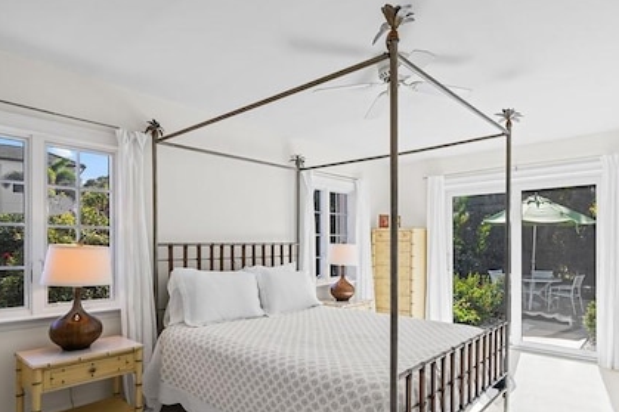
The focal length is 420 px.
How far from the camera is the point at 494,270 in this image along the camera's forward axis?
207 inches

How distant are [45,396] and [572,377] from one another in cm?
451

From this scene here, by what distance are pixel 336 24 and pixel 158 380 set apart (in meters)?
2.78

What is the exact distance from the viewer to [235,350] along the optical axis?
2582 mm

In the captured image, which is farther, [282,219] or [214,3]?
[282,219]

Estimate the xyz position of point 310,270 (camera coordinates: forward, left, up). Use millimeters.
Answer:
(4799, -33, -767)

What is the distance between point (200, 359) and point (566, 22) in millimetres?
2987

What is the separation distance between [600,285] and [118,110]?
496 cm

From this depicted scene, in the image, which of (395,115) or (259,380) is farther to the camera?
(259,380)

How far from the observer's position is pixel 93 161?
3391 millimetres

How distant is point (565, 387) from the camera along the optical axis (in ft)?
11.6

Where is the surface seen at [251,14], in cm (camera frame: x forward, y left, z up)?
(234, 29, 100)

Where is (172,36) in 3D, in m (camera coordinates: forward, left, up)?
(2.63, 0.79, 0.98)

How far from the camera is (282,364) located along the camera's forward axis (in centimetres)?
227

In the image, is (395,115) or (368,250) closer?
(395,115)

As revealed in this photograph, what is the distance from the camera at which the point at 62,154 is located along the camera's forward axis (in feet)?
10.6

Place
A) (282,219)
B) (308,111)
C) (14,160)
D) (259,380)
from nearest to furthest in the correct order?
1. (259,380)
2. (14,160)
3. (308,111)
4. (282,219)

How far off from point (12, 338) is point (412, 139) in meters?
4.07

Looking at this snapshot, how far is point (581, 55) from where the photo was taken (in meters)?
2.63

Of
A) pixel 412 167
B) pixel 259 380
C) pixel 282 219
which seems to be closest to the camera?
pixel 259 380

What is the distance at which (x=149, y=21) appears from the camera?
97.5 inches

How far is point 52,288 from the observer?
10.1 feet

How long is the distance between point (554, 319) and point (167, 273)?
4377 mm
